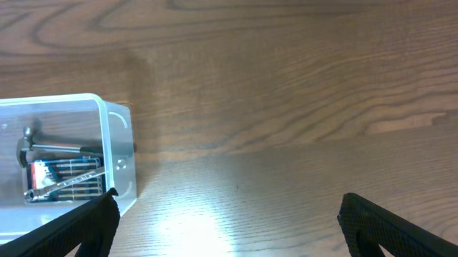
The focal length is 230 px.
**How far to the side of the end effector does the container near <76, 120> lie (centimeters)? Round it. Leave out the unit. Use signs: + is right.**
-26

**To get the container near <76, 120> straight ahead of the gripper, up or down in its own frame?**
down

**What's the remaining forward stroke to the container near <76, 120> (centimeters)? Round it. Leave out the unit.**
29

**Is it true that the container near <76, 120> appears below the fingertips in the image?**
no

